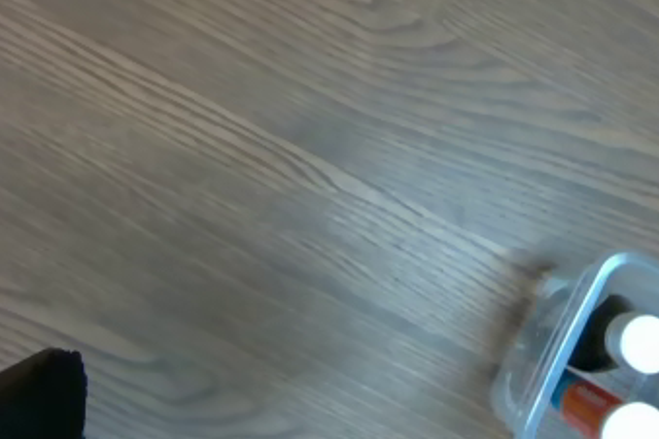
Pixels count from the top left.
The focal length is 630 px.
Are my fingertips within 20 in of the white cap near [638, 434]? yes
